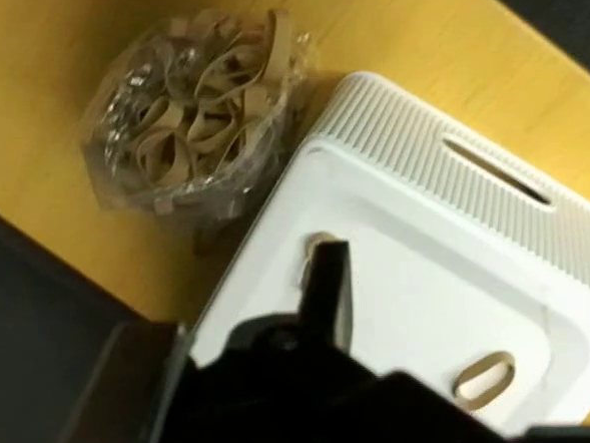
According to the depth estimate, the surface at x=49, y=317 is 0.783m from the camera.
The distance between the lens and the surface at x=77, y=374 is 0.785m.
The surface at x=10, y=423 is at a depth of 0.820m.
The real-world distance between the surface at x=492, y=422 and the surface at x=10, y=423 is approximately 0.524m.
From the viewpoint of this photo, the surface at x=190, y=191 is 0.510m away.
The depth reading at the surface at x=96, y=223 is 0.747m.
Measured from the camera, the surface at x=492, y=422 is 0.517m away.
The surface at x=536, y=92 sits 0.570m from the camera.
